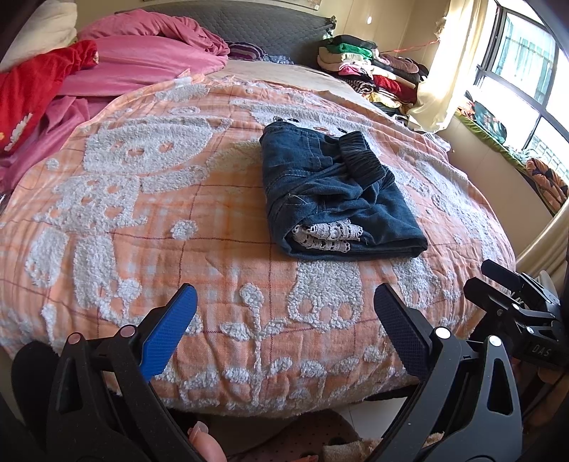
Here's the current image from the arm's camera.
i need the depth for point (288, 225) The camera is separated from point (288, 225) by 16.8 cm.
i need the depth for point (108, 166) The camera is separated from point (108, 166) by 22.4 cm.
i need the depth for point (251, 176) The camera is separated from point (251, 176) by 25.7 cm.
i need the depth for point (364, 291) The camera is separated from point (364, 291) by 19.1 cm.
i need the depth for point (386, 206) The camera is separated from point (386, 206) by 23.9 cm.
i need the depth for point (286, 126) The camera is separated from point (286, 126) by 25.2 cm.
